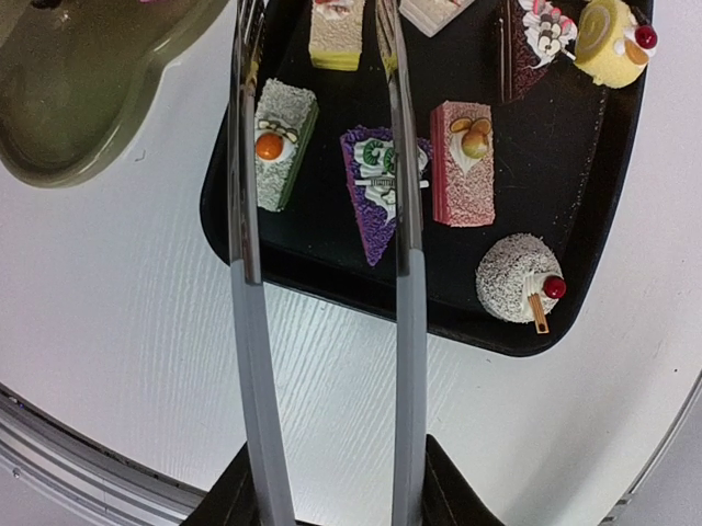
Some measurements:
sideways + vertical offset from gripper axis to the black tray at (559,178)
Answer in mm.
It's 144 mm right and 43 mm up in the gripper's frame.
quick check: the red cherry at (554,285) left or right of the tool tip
Looks like right.
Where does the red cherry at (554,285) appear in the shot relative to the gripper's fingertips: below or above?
In the shot, the red cherry at (554,285) is above the gripper's fingertips.
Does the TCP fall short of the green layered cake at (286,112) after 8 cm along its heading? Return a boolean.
true
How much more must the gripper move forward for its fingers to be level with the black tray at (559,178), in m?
0.155 m from the fingertips.
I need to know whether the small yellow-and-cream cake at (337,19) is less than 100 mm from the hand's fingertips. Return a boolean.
false
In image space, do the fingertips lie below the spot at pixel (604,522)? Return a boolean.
False.
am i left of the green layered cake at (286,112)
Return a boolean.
false
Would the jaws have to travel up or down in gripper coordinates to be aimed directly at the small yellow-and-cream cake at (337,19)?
Move the gripper up.
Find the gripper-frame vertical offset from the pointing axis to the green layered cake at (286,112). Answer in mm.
It's 77 mm up.
